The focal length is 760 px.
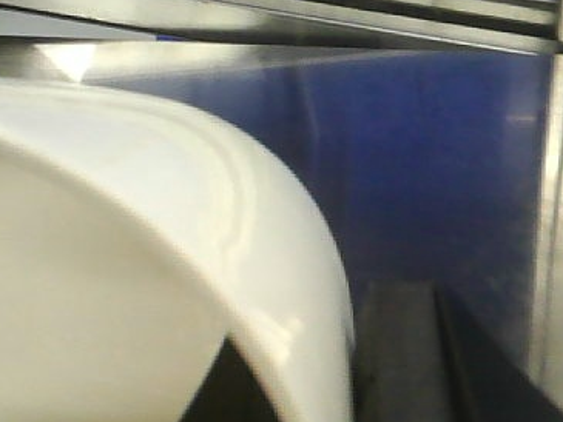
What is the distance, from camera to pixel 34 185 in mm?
150

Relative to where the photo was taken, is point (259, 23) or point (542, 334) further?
point (259, 23)

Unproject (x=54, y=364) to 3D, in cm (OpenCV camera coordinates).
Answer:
(-4.5, 3.0, 16.2)

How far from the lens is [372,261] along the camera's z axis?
44.0 centimetres

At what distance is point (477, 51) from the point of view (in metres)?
0.605

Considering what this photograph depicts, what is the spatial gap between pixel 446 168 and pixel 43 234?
375mm

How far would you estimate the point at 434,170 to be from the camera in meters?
0.494

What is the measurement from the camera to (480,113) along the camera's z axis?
53.6 cm

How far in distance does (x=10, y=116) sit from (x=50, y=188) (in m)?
0.051

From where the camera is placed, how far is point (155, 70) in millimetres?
636

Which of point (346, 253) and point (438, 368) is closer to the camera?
point (438, 368)

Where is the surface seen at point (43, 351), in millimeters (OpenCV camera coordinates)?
(-47, 28, 162)

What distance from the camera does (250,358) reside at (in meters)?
0.084

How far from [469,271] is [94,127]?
0.344m

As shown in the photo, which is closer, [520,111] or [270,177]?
[270,177]

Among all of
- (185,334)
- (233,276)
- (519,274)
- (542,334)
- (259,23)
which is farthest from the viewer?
(259,23)

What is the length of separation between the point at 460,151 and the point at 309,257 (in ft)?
1.369

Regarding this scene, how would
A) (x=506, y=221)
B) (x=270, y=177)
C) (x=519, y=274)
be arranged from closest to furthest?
(x=270, y=177) → (x=519, y=274) → (x=506, y=221)

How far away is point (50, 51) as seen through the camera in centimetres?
67.8

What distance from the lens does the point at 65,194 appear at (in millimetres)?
150

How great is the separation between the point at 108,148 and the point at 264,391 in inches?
1.56

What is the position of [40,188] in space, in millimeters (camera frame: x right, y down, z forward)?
(-46, -5, 150)
